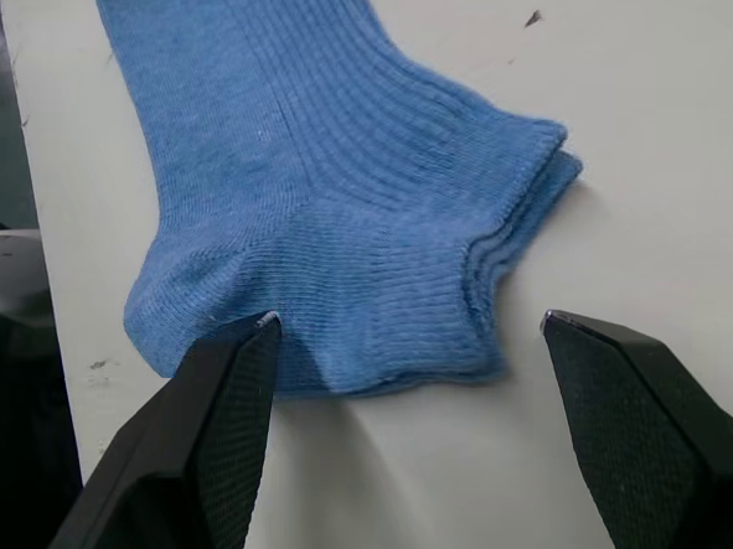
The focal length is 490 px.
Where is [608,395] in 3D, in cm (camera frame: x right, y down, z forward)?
(3.8, 1.9, 7.6)

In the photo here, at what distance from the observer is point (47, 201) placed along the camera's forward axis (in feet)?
0.526

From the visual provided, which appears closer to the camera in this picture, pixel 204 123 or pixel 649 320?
pixel 649 320

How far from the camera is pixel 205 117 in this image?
151 mm

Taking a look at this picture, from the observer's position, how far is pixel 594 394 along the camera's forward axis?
8.1 centimetres

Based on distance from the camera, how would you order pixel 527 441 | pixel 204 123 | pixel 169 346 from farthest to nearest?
pixel 204 123 > pixel 169 346 > pixel 527 441

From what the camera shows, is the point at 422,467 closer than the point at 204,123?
Yes

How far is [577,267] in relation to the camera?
0.341 ft

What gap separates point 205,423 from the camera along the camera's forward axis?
0.063 m

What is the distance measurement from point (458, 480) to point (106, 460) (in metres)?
0.063

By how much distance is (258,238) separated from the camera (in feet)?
0.386

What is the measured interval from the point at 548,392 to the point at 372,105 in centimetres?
8.7

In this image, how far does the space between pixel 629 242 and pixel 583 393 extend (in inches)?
1.53

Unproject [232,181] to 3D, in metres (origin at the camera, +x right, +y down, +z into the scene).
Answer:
(-0.037, -0.026, 0.135)

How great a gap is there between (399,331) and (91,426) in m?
0.082

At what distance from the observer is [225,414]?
68mm

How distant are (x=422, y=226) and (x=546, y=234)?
28 millimetres

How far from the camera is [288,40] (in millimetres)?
156

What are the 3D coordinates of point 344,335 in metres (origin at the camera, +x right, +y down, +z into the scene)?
(-0.005, 0.013, 0.102)

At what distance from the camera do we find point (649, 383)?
6.7 cm

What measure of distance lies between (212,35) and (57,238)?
8.6 centimetres

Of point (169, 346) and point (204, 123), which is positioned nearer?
point (169, 346)

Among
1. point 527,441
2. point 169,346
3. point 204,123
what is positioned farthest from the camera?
point 204,123
